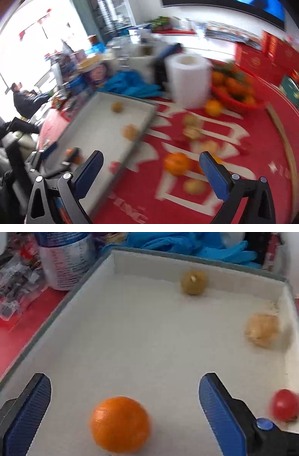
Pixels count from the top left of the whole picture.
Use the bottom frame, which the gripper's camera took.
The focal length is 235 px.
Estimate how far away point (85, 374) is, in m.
0.180
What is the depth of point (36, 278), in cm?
27.9
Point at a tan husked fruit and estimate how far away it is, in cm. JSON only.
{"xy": [262, 329], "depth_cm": 17.1}
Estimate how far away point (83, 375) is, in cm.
18.0
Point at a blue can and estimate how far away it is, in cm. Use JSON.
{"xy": [63, 244], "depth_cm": 22.7}
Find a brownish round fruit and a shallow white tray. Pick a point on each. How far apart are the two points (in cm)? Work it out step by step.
Brownish round fruit: at (193, 283), depth ≈ 23.3 cm
Shallow white tray: at (296, 322), depth ≈ 16.6 cm
Difference across the image ≈ 8.9 cm
Depth difference = 23.3 − 16.6 = 6.7 cm
Straight-line distance = √(difference across the image² + depth difference²) = √(8.9² + 6.7²) = 11.1 cm
